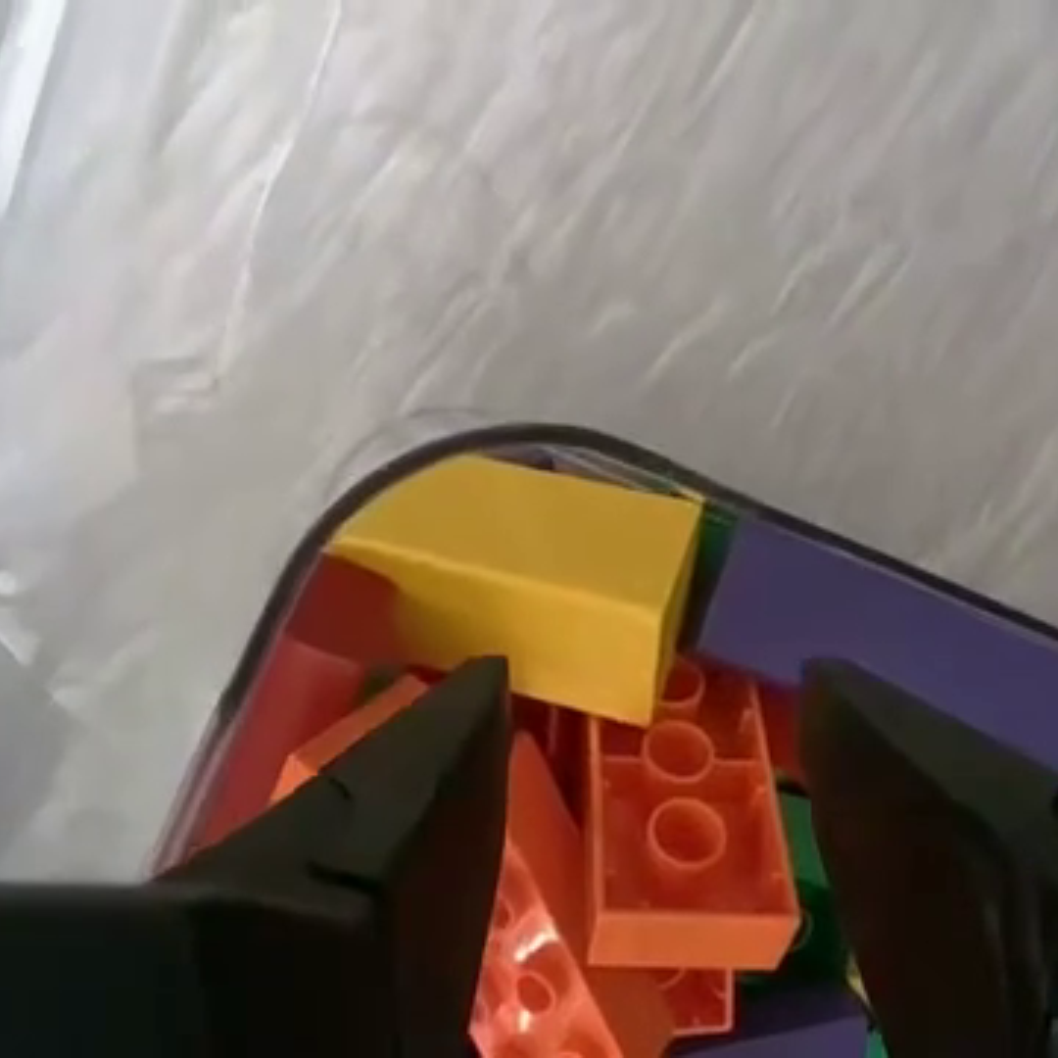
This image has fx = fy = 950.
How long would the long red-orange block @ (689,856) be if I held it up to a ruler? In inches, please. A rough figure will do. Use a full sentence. The span of the long red-orange block @ (689,856) along its longest direction is 2 inches.
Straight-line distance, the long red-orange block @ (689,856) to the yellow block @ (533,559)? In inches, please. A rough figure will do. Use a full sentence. Measured in 3D, the distance from the long red-orange block @ (689,856) to the yellow block @ (533,559) is 2 inches.
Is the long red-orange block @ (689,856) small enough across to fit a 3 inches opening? Yep
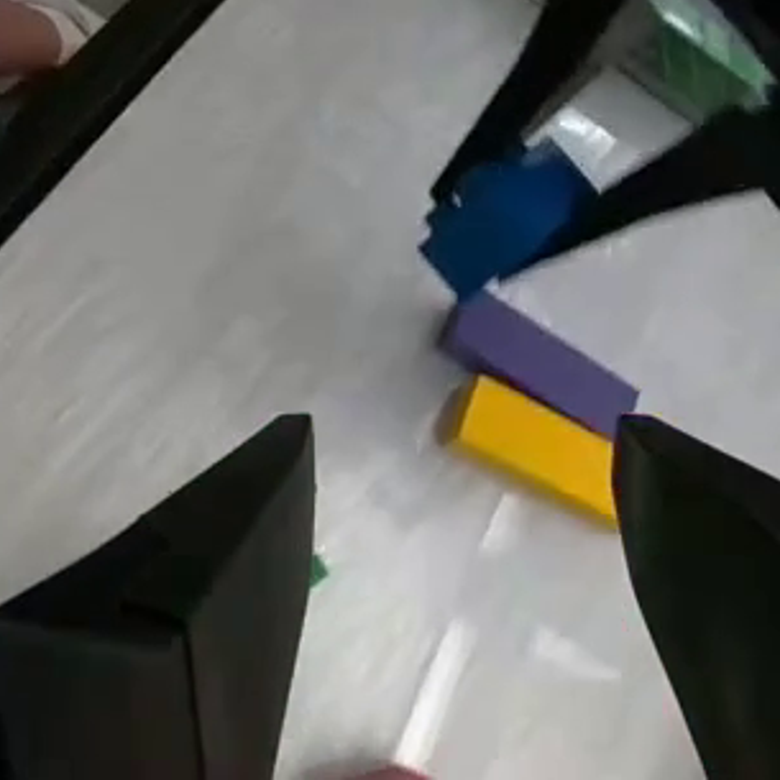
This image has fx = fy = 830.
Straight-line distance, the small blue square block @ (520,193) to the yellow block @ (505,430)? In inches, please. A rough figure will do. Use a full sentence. Measured in 3D, the distance from the small blue square block @ (520,193) to the yellow block @ (505,430) is 4 inches.
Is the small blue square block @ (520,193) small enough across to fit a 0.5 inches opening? Nope
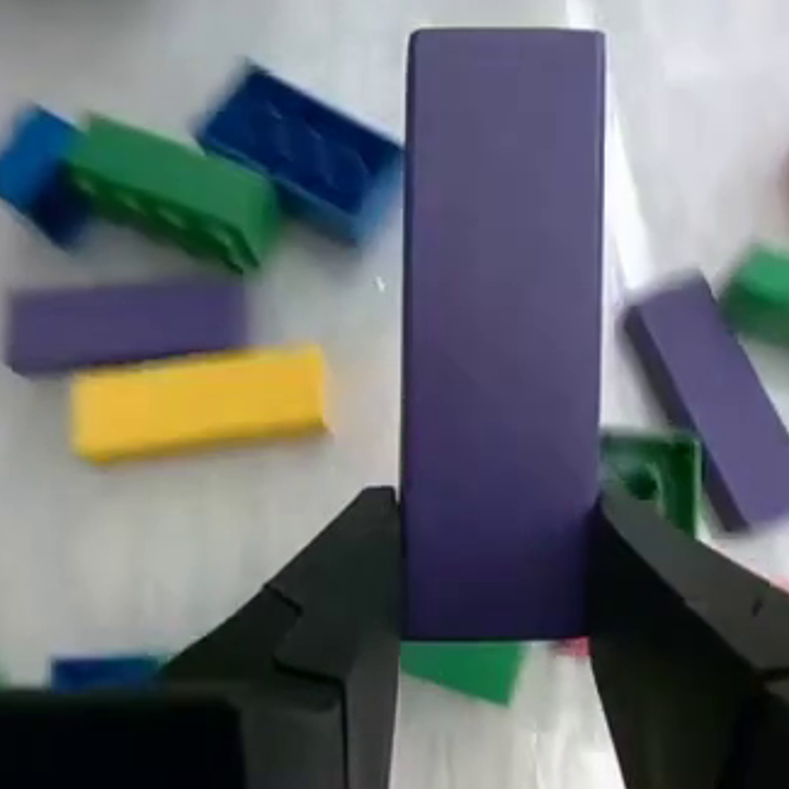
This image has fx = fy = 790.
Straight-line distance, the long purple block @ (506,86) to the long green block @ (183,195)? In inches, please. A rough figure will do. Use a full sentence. Measured in 3D, the distance from the long purple block @ (506,86) to the long green block @ (183,195) is 6 inches.
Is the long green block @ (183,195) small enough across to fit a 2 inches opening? Yep
